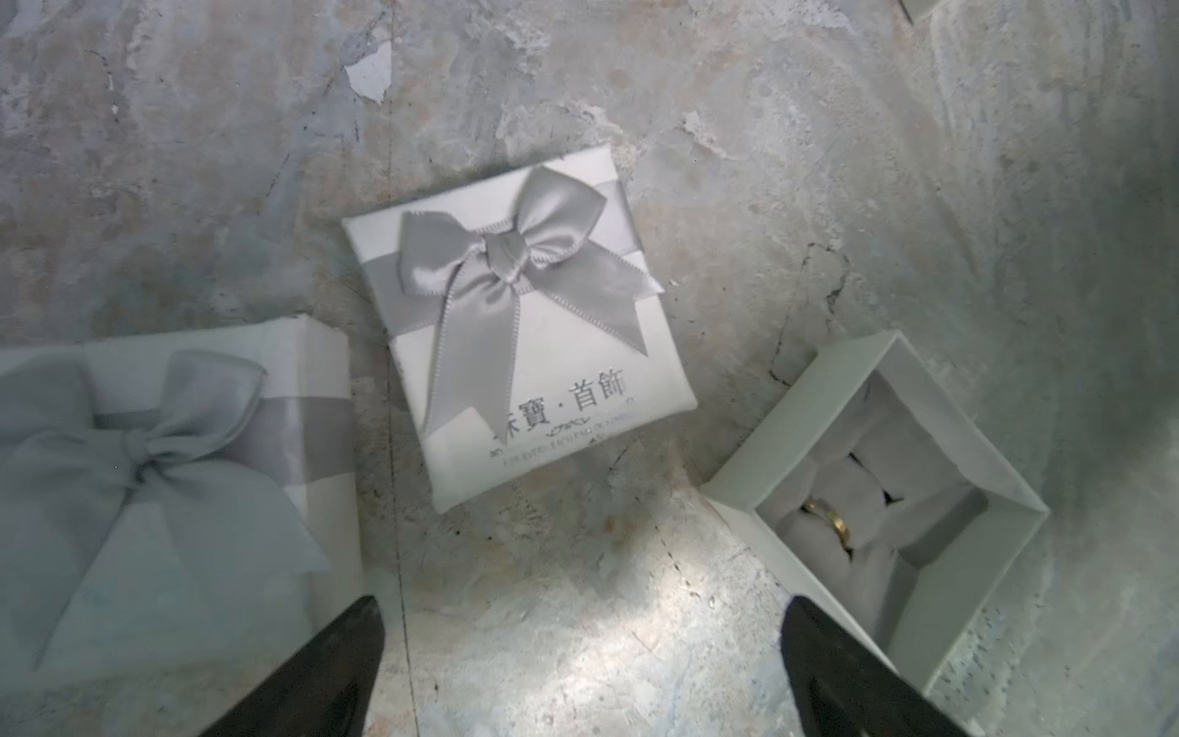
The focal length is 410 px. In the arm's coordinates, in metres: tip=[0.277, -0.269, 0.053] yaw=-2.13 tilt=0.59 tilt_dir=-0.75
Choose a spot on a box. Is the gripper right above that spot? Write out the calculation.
Box: at (866, 441)
Where the gripper would land: (566, 549)
Offset right in the image ≈ 0.104 m
Offset up in the image ≈ 0.033 m
Image right, in the arm's axes = (cos(yaw), sin(yaw)) = (cos(-2.13), sin(-2.13)) = (-0.531, -0.848)
Image up, in the arm's axes = (-sin(yaw), cos(yaw)) = (0.848, -0.531)
Move = offset right × image right + offset up × image up = 0.104 × (-0.531, -0.848) + 0.033 × (0.848, -0.531) = (-0.027, -0.106) m
Target = tip + move = (0.277, -0.269) + (-0.027, -0.106) = (0.250, -0.375) m
Length of the move = √((-0.027)² + (-0.106)²) = 0.109 m
Lined up (within 0.02 m)? 0.109 ≥ 0.02, so no
